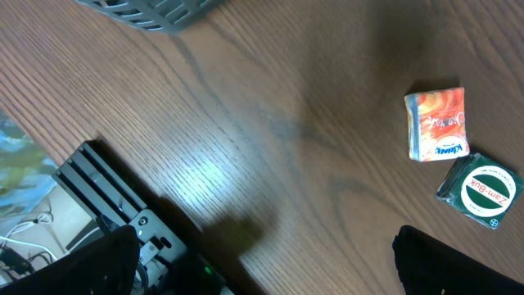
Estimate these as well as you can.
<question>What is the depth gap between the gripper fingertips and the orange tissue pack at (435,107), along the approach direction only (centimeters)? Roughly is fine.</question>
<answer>19cm in the pointing direction.</answer>
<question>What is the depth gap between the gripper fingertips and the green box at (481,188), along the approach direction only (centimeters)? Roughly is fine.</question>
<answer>16cm in the pointing direction.</answer>
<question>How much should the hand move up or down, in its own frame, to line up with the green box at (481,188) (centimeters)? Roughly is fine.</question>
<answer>It's 9cm down.</answer>
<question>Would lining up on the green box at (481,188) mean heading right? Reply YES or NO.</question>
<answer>YES</answer>
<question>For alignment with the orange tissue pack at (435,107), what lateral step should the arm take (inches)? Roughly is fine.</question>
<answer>Should be 7in to the right.</answer>
